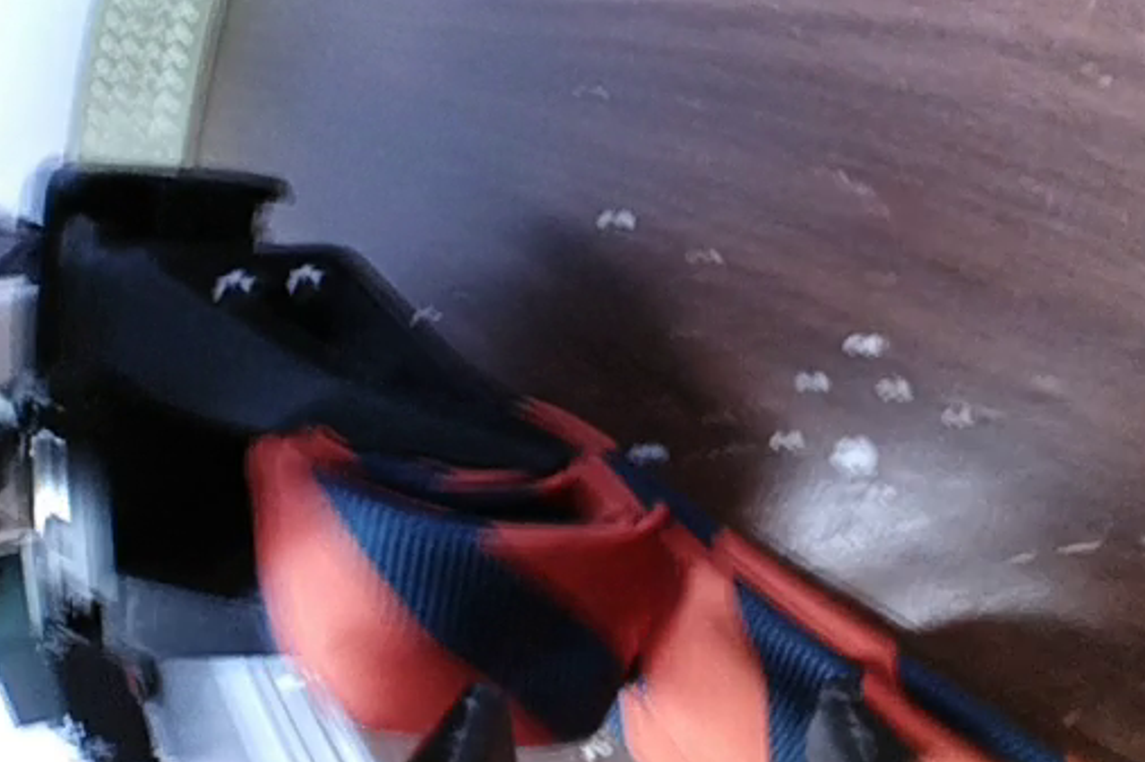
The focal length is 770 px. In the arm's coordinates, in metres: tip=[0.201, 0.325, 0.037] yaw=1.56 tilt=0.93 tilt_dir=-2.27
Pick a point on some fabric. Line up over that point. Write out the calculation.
Fabric: pixel (580, 589)
Where the gripper would land: (743, 684)
Error right in the picture ≈ -0.015 m
Error up in the picture ≈ 0.016 m
Picture right, in the arm's axes = (cos(yaw), sin(yaw)) = (cos(1.56), sin(1.56)) = (0.011, 1.000)
Picture up, in the arm's axes = (-sin(yaw), cos(yaw)) = (-1.000, 0.011)
Move = error right × picture right + error up × picture up = -0.015 × (0.011, 1.000) + 0.016 × (-1.000, 0.011) = (-0.016, -0.015) m
Goal = tip + move = (0.201, 0.325) + (-0.016, -0.015) = (0.185, 0.310) m
Length of the move = √((-0.016)² + (-0.015)²) = 0.022 m
Lined up already (within 0.02 m)? 0.022 ≥ 0.02, so no
